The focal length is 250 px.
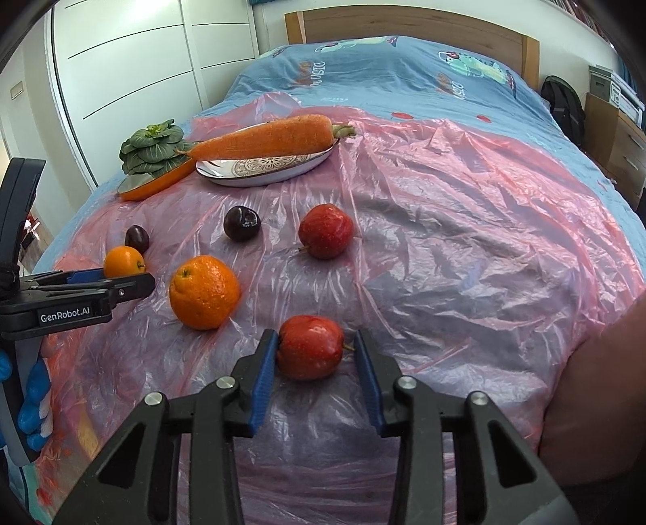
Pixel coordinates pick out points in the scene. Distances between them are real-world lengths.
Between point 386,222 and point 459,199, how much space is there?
7.3 cm

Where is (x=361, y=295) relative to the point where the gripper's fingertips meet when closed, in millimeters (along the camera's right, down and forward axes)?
(24, -23, 4)

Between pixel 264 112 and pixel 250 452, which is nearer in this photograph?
pixel 250 452

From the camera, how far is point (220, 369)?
0.388 feet

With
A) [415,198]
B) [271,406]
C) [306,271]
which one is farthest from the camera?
[415,198]

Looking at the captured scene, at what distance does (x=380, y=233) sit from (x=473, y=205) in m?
0.088

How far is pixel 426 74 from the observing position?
0.602 metres

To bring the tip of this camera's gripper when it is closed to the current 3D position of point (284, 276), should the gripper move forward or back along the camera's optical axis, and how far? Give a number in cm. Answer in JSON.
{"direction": "forward", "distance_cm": 2.4}

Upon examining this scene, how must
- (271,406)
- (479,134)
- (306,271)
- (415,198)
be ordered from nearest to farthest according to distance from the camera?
(271,406) < (306,271) < (415,198) < (479,134)

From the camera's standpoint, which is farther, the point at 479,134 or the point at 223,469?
the point at 479,134

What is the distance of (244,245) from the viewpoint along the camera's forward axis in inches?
7.08

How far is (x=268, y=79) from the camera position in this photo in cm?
77.1

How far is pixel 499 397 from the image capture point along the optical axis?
84 mm

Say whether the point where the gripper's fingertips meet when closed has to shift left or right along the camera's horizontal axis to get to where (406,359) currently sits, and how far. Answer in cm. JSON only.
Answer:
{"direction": "right", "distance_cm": 4.2}

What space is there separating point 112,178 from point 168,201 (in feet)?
1.199

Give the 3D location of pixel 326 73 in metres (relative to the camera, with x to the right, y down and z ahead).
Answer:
(0.043, -0.737, 0.711)

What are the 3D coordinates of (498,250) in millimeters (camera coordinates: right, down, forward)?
(120, -13, 130)

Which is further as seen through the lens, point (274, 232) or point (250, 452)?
point (274, 232)

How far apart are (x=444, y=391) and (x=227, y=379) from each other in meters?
0.094

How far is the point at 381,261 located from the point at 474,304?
60 millimetres

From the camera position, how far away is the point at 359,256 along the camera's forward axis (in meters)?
0.152

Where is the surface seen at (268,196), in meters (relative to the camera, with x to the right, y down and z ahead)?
(-0.044, -0.069, 0.220)

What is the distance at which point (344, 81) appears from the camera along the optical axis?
27.14 inches

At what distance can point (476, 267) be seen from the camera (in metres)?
0.126

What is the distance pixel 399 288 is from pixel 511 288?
7.2 centimetres

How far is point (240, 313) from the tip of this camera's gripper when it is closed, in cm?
4.8

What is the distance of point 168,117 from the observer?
83.0 cm
